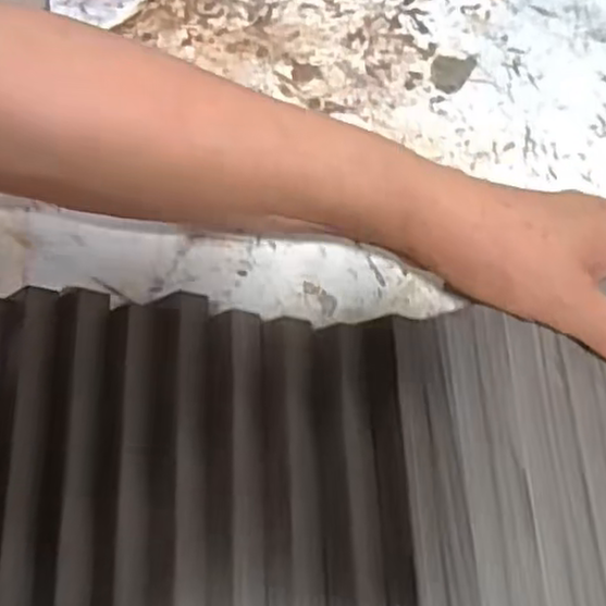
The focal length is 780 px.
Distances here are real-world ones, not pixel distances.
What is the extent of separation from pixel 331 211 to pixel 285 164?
0.027 m

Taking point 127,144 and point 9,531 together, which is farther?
point 9,531

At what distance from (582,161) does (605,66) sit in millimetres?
59

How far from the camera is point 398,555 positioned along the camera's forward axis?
0.996ft

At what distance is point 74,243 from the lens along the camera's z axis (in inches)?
14.97

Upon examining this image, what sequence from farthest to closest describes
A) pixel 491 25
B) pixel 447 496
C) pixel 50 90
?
pixel 491 25 > pixel 447 496 > pixel 50 90

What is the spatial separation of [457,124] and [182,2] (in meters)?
0.169

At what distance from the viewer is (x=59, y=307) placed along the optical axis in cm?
33.4

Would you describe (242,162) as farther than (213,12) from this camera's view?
No

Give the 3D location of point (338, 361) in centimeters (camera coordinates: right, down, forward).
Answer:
(1.4, 2.3, 32.1)

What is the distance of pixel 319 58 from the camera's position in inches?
16.23

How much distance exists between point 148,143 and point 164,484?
139 millimetres

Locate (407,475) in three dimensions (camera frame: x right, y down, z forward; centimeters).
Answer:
(3.9, 6.5, 31.0)

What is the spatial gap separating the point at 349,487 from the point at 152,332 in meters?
0.103

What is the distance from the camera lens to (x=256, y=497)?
32.0 centimetres

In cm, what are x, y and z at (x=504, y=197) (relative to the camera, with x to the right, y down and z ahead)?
(7.9, -4.2, 30.9)

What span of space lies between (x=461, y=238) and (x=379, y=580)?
0.129m

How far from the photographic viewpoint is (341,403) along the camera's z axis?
1.042ft

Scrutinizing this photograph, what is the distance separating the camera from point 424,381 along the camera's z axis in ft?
1.045

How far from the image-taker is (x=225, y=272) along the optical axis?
14.82 inches

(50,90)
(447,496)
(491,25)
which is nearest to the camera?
(50,90)

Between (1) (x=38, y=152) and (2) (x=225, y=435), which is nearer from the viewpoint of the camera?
(1) (x=38, y=152)

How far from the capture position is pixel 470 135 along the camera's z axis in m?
0.398
